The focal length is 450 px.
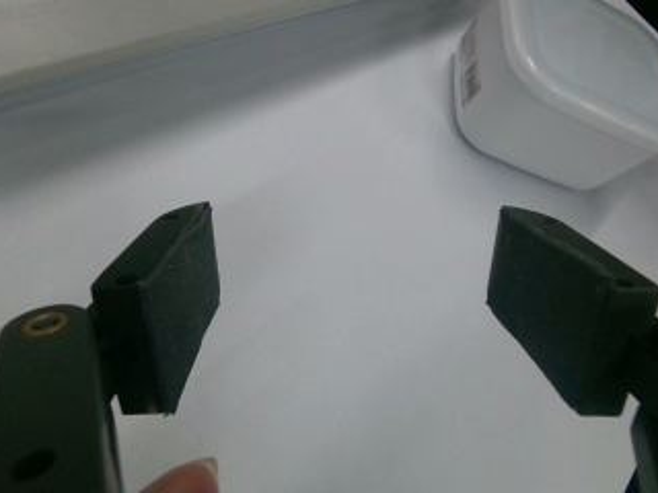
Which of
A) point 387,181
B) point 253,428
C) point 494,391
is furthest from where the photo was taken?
point 387,181

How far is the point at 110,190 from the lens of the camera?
18.7 centimetres

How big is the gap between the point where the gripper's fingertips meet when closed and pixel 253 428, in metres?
0.10

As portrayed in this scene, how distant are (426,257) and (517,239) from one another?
13.9 cm

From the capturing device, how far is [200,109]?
0.722ft

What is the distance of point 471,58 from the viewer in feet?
0.89

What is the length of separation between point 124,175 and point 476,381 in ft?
0.61

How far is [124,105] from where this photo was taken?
0.20 meters

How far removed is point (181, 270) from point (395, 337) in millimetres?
141

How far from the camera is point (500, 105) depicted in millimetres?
249

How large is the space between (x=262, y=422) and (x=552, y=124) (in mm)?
213

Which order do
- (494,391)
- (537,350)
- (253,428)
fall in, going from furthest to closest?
1. (494,391)
2. (253,428)
3. (537,350)

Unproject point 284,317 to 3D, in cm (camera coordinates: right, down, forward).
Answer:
(-1.9, 3.0, 19.2)

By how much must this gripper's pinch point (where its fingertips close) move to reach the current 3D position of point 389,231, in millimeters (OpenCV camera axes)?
(28, -3, 125)

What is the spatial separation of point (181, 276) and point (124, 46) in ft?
0.55

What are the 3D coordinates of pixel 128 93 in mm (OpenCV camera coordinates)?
(-95, -72, 208)

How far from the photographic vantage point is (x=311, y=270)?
0.677 ft

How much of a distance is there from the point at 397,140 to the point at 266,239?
10.8 centimetres

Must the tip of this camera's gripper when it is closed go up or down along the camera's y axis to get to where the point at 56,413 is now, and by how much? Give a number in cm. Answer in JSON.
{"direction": "down", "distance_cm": 2.5}

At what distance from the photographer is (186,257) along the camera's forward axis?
0.09 meters

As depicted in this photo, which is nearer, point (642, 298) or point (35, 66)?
point (642, 298)

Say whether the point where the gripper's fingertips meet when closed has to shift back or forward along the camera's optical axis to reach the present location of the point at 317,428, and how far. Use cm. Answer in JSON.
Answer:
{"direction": "forward", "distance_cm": 7.0}

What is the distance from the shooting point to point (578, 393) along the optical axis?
0.08 m

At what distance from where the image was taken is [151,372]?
0.249ft

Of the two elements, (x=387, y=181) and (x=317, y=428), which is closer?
(x=317, y=428)

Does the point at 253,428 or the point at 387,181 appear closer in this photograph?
the point at 253,428

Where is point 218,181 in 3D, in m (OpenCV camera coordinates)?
(-0.051, -0.030, 0.207)
